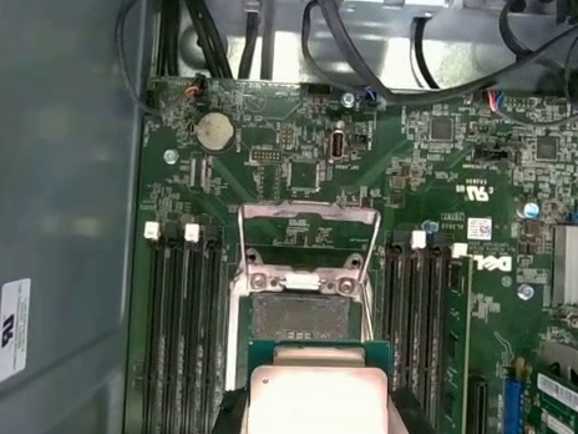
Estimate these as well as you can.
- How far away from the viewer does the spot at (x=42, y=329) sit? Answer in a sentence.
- From where the picture was taken, the spot at (x=42, y=329) is about 17.5 centimeters away.
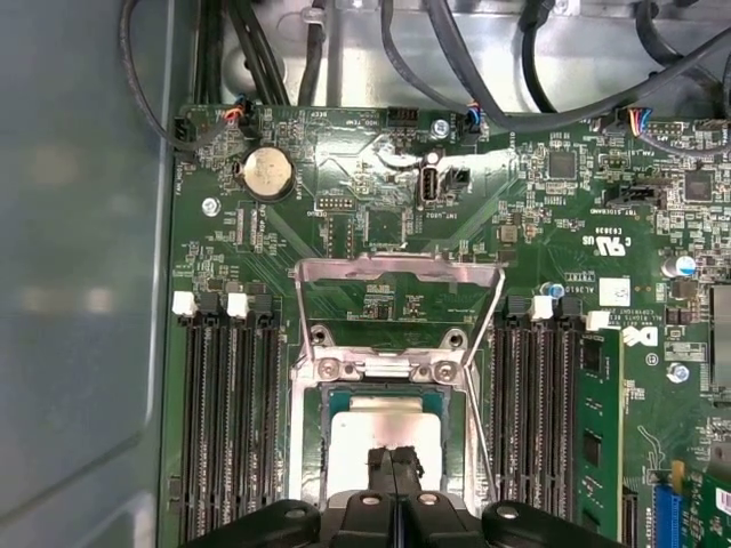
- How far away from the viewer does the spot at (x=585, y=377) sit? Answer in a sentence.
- From where the picture was taken, the spot at (x=585, y=377) is about 17.4 centimeters away.
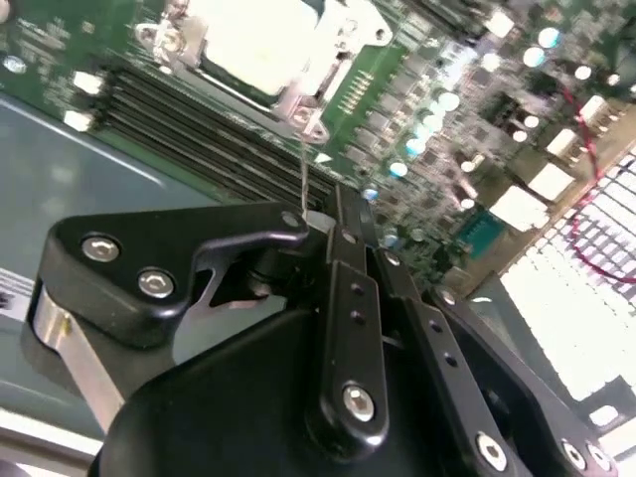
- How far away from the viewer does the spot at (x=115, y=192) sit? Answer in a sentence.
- From where the picture was taken, the spot at (x=115, y=192) is about 19.6 centimeters away.
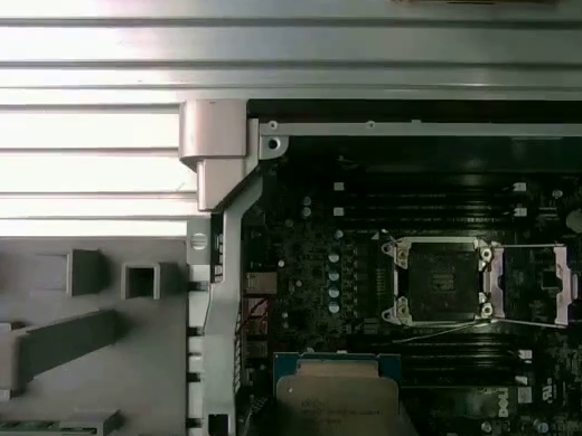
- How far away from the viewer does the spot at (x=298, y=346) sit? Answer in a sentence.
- From where the picture was taken, the spot at (x=298, y=346) is about 36.2 centimeters away.
